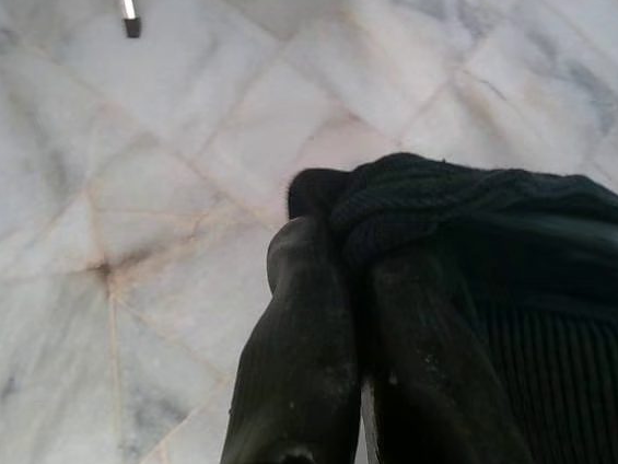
Question: How far do you reckon the spot at pixel (77, 313) is from the spot at pixel (421, 109) in millimeters? No need to be exact.
Answer: 676 millimeters

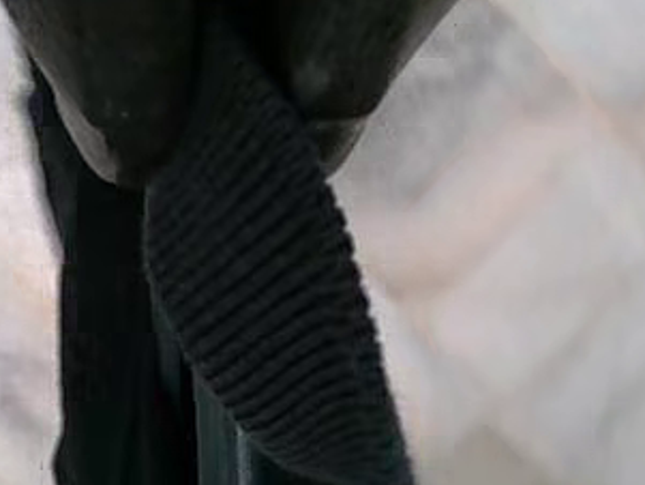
Question: How far do you reckon the spot at pixel (436, 219) is from the spot at pixel (358, 101) in millimeters? No need to be exact.
Answer: 774 millimeters

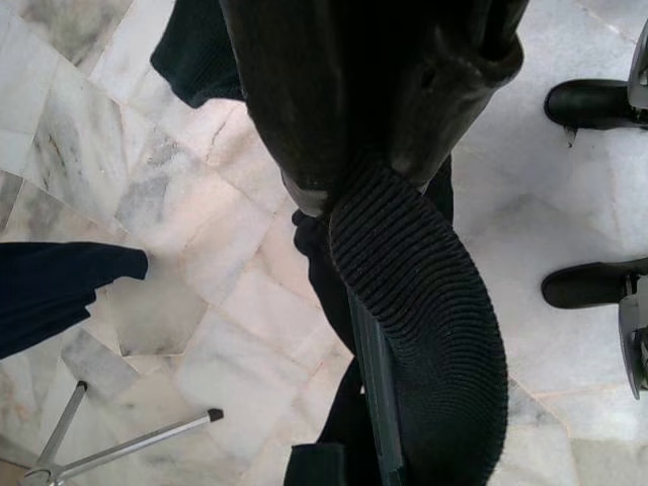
Question: How far do you reckon the spot at pixel (204, 305) is from the spot at pixel (548, 88) in millimeters? No need to be exact.
Answer: 811 millimeters

